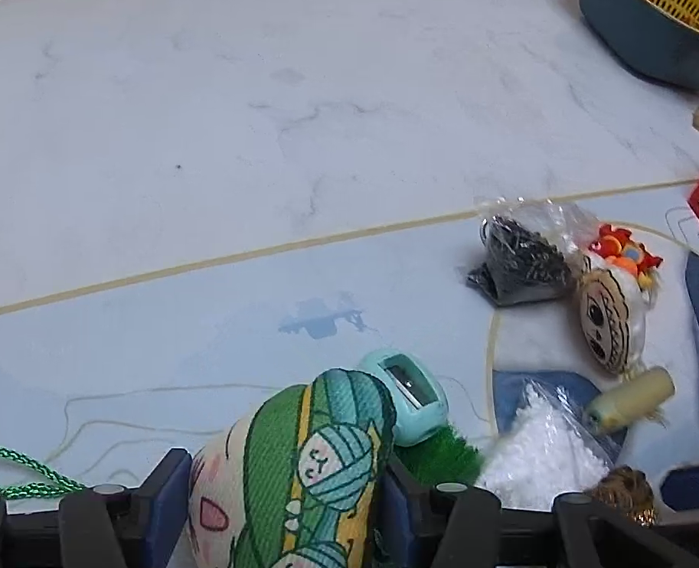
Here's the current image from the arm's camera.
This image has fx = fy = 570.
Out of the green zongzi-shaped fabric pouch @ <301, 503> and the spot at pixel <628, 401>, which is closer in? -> the green zongzi-shaped fabric pouch @ <301, 503>
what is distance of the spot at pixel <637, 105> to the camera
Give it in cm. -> 42.3 centimetres
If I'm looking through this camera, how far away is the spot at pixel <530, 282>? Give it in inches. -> 9.8 inches
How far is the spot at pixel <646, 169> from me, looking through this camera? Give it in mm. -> 365 millimetres
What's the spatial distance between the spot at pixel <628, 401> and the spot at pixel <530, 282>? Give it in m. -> 0.068 metres
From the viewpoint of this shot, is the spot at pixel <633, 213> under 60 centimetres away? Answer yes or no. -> yes
